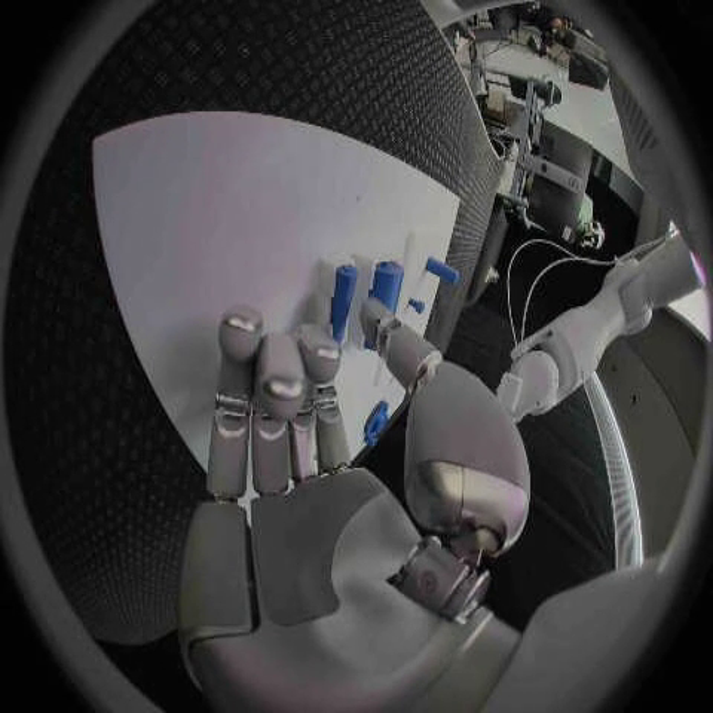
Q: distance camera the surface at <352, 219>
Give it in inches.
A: Looks like 5.2 inches.
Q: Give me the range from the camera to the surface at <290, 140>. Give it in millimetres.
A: Its depth is about 77 millimetres.
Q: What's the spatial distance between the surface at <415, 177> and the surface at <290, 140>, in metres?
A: About 0.135 metres.
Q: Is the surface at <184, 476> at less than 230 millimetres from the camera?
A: yep
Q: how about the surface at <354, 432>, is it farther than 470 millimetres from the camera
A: nope
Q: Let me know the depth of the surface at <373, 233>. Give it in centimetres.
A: Roughly 15.4 centimetres from the viewpoint.
